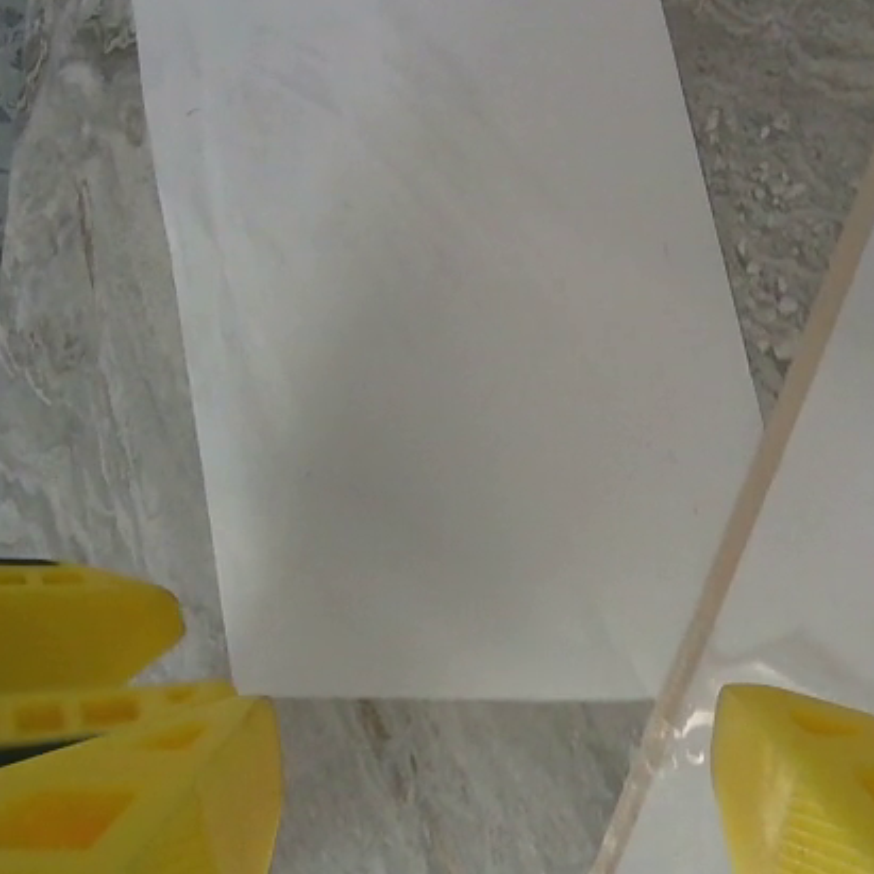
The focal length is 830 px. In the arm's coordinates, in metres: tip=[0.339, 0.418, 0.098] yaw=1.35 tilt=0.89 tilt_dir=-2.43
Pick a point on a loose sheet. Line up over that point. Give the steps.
Loose sheet: at (445, 330)
Going straight down, the gripper lands at: (793, 624)
Error right in the picture ≈ -0.087 m
Error up in the picture ≈ 0.062 m
Picture right, in the arm's axes = (cos(yaw), sin(yaw)) = (cos(1.35), sin(1.35)) = (0.219, 0.976)
Picture up, in the arm's axes = (-sin(yaw), cos(yaw)) = (-0.976, 0.219)
Move = error right · picture right + error up · picture up = -0.087 · (0.219, 0.976) + 0.062 · (-0.976, 0.219) = (-0.080, -0.071) m
Goal = tip + move = (0.339, 0.418) + (-0.080, -0.071) = (0.259, 0.347) m
Length of the move = √((-0.080)² + (-0.071)²) = 0.107 m
Lined up before moving (within 0.02 m)? 0.107 ≥ 0.02, so no
